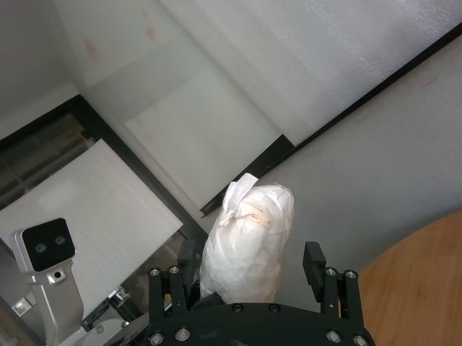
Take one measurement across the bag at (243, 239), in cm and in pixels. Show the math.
Physical size ≈ 4.1 cm
Edge pixels: (210, 231), (284, 250)
Apparent size = √((284 − 210)² + (250 − 231)²) = 76 px
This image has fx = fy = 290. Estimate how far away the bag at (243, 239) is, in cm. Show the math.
Distance = focal length × physical size / apparent size = 290 × 4.1 / 76 = 15.6 cm
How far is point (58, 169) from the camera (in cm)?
247.3
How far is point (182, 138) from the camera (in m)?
1.360
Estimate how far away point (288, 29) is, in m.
0.494
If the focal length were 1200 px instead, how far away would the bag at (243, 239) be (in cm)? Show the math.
Distance = focal length × physical size / apparent size = 1200 × 4.1 / 76 = 64.7 cm
